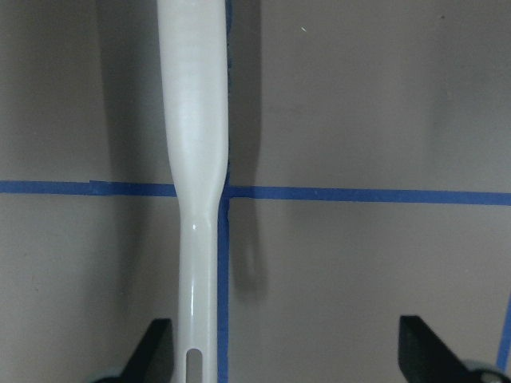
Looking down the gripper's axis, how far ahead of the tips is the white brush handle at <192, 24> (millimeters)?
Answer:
60 mm
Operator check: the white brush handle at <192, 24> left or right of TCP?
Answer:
left
